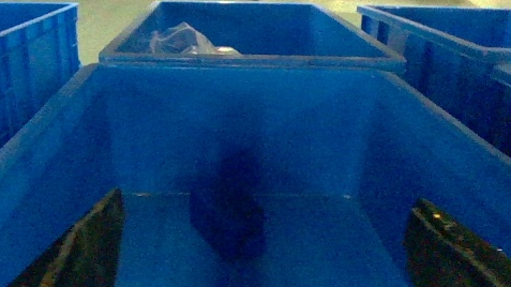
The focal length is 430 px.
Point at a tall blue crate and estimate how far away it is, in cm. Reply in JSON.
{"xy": [325, 41], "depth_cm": 77.9}
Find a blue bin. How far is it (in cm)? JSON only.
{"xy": [21, 45], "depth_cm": 64.4}
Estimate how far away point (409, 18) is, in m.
0.910
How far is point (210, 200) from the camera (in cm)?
42.6
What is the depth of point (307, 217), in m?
0.468
